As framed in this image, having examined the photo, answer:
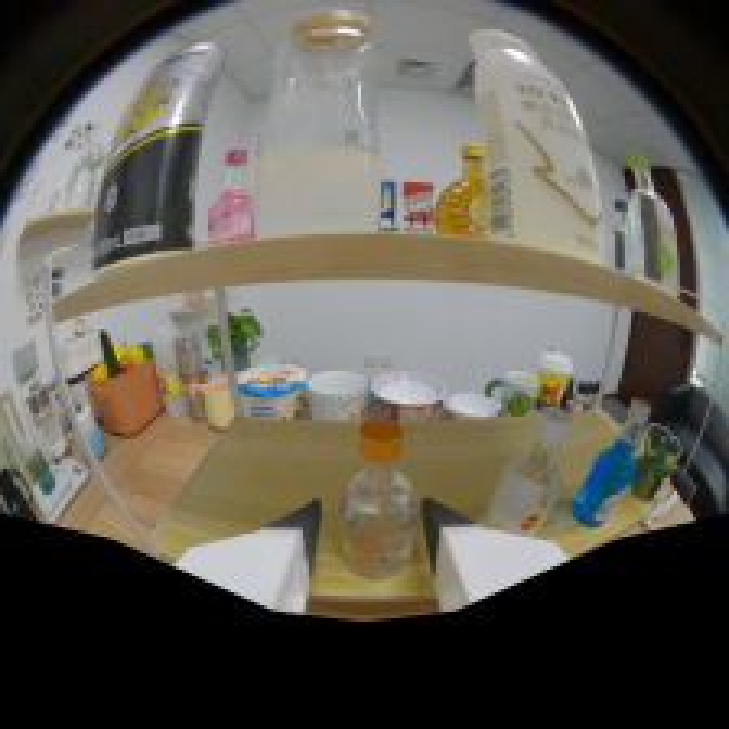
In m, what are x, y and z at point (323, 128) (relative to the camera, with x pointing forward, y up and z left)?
(0.063, 0.073, 0.013)

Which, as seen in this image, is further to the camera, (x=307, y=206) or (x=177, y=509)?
(x=177, y=509)

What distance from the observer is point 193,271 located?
0.198ft

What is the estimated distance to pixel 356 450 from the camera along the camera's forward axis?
0.254 m

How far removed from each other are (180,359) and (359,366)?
1.557 metres

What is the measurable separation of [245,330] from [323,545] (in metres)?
1.239

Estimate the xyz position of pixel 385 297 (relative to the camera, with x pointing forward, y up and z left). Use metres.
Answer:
(1.863, 0.460, -0.140)

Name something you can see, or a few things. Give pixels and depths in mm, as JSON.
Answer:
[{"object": "orange cap", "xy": [382, 440], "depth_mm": 108}]

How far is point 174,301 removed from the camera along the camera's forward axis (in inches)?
43.52

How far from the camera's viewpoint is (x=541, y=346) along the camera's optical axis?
1.961 metres

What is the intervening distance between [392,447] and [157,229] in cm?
12.8

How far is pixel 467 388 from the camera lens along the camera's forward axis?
209.0cm

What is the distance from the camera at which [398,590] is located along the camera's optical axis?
122mm

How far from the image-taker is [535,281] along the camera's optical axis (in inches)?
2.40

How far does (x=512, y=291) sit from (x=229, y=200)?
2076 mm

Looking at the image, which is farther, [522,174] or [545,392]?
[545,392]

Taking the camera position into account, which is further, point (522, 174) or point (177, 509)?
point (177, 509)

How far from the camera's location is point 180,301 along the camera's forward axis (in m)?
1.145
